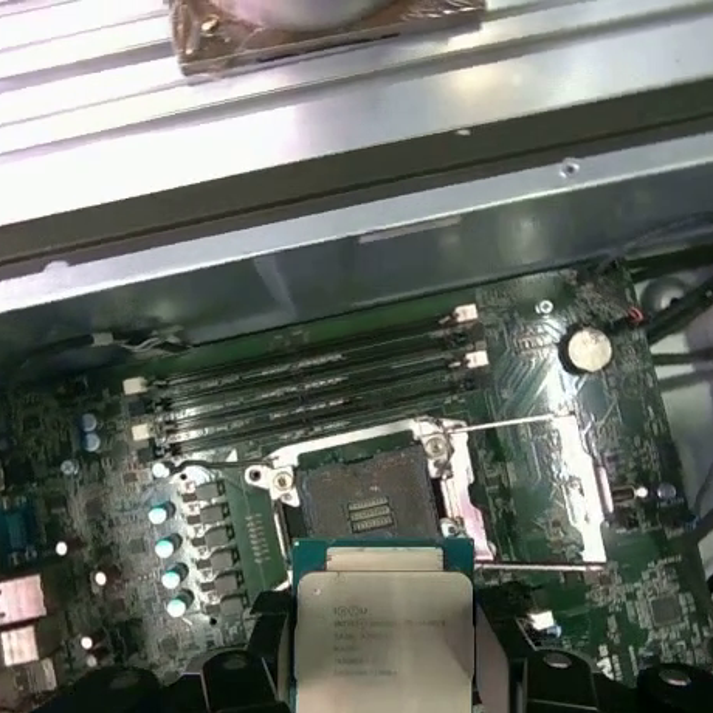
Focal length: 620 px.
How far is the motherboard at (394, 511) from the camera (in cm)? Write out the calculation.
Real span ≈ 28.2 cm
Opposite edges: (42, 576), (676, 461)
Span in the image = √((676 - 42)² + (576 - 461)²) = 644 px
Distance from the camera = focal length × real span / span in the image = 620 × 28.2 / 644 = 27.1 cm
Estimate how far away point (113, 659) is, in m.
0.272
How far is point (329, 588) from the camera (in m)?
0.143
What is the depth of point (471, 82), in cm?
31.6
